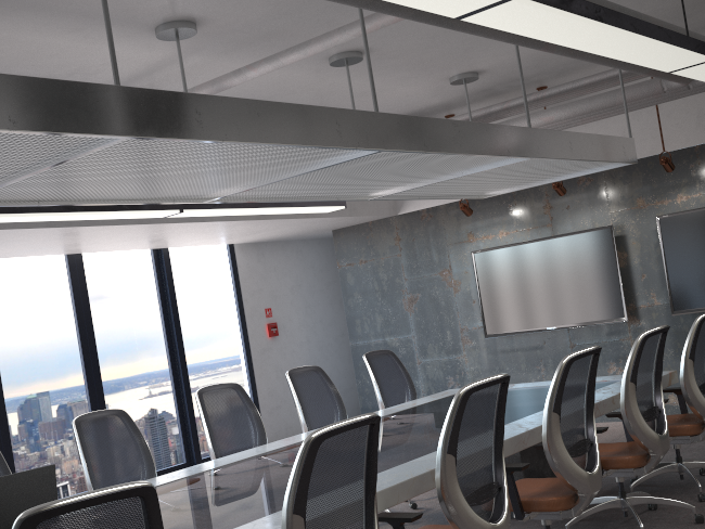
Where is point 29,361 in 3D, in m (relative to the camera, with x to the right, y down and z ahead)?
(-3.18, 0.96, 9.36)

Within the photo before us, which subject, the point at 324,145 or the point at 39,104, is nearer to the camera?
the point at 39,104

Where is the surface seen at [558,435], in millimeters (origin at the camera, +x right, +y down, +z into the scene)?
(994, 827, 4656)

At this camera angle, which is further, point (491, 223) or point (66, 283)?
point (491, 223)

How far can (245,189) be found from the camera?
5.45 metres

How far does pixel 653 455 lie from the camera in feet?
18.1

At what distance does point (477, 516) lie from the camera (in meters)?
3.95

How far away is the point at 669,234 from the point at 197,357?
17.3 ft

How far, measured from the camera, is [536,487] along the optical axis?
5.05 metres

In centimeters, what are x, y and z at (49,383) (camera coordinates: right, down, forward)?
(-303, 119, 949)

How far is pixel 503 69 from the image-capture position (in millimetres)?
8326

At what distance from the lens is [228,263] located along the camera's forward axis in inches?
457

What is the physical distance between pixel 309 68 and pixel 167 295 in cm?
440

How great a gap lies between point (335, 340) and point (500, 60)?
5814mm

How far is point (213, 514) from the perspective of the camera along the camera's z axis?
13.5 feet

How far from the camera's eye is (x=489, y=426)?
167 inches

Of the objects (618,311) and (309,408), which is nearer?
(309,408)

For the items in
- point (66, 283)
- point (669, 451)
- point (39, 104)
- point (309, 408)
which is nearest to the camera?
point (39, 104)

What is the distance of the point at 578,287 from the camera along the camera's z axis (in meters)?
9.76

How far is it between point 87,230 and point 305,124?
4.16 m

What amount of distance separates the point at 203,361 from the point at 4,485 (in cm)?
676

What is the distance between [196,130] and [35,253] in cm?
575

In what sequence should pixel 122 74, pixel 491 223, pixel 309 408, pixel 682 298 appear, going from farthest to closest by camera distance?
pixel 491 223, pixel 682 298, pixel 309 408, pixel 122 74
